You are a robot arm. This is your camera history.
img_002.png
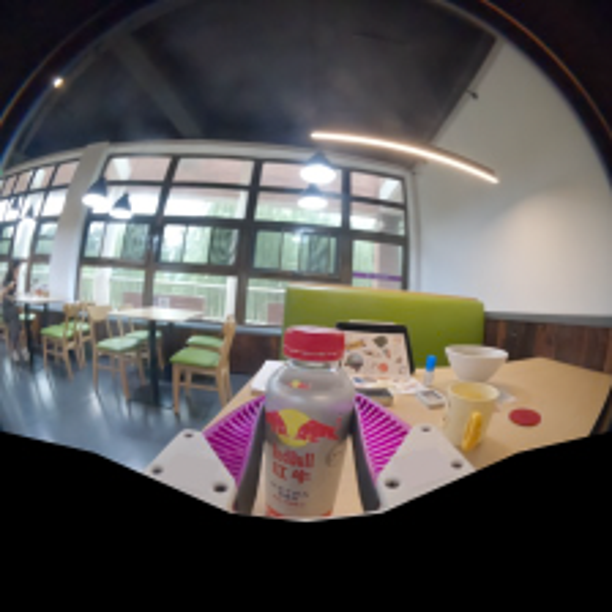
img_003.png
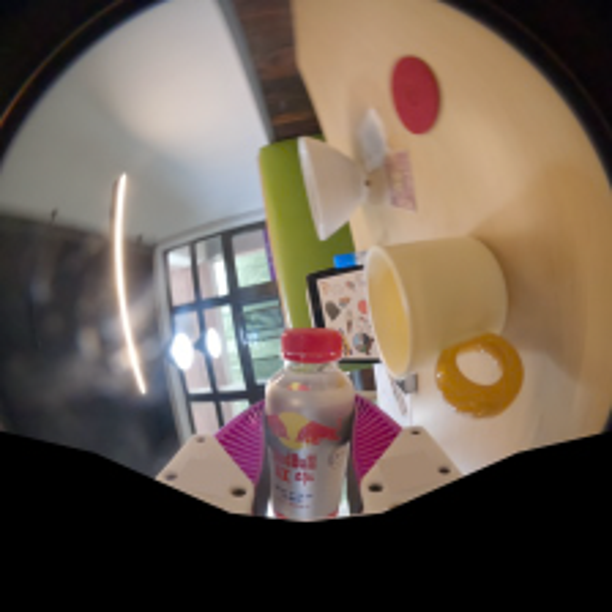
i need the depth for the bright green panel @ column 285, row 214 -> ~4 feet
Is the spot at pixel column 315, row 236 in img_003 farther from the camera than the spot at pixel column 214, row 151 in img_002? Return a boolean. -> false
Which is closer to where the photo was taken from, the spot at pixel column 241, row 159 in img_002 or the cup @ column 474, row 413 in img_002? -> the cup @ column 474, row 413 in img_002
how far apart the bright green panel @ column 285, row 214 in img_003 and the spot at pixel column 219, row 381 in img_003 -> ~9 feet
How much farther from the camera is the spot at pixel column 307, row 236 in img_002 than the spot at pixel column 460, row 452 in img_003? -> 10 feet
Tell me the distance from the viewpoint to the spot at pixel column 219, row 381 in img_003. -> ~10 feet
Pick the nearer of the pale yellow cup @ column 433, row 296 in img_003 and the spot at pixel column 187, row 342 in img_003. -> the pale yellow cup @ column 433, row 296 in img_003
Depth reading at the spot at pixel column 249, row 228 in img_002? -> ~10 feet
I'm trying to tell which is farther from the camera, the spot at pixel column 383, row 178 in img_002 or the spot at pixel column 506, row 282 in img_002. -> the spot at pixel column 383, row 178 in img_002
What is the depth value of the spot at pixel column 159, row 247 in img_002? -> ~9 feet
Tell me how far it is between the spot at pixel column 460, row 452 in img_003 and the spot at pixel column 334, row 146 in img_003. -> ~2 feet
